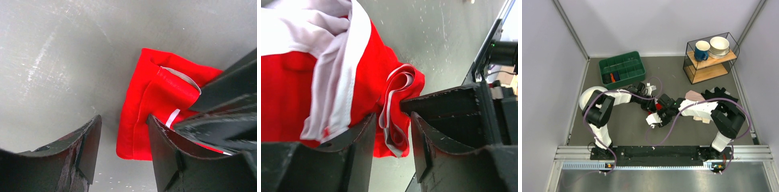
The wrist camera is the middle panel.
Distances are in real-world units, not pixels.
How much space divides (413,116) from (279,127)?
93 mm

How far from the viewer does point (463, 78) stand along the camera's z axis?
35.7 centimetres

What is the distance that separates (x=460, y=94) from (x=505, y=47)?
0.358m

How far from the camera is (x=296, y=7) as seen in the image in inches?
3.61

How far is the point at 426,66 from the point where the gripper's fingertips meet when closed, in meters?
0.108

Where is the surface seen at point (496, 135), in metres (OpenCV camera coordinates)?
(0.078, 0.030, 0.115)

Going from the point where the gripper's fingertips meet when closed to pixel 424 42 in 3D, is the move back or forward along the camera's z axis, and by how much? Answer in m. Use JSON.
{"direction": "forward", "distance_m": 0.056}

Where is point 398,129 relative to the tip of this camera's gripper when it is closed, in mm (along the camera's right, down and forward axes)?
(6, 14, 6)

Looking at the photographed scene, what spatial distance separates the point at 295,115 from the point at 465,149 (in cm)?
9.9

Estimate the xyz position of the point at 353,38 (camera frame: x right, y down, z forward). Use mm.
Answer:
(-23, -35, 95)

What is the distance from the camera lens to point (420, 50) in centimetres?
20.2

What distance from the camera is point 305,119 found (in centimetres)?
10.3

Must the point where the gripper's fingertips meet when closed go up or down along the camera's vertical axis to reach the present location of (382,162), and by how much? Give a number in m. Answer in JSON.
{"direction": "down", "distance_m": 0.070}

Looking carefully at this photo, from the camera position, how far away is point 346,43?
9.5 centimetres

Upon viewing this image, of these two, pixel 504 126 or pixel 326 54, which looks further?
pixel 504 126

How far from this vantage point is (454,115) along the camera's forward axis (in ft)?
0.448

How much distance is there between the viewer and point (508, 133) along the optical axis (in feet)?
0.395

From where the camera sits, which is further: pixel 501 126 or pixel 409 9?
pixel 409 9

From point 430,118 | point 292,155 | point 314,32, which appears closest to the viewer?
point 292,155

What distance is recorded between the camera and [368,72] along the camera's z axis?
0.385 ft

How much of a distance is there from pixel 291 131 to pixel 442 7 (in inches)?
8.98

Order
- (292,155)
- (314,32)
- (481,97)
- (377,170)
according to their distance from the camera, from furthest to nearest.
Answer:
(377,170)
(481,97)
(314,32)
(292,155)

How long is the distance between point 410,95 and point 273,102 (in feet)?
0.375

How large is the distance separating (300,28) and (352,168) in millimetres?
79

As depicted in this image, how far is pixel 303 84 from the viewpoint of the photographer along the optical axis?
99 mm

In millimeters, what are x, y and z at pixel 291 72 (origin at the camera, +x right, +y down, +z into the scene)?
(-61, -14, 93)
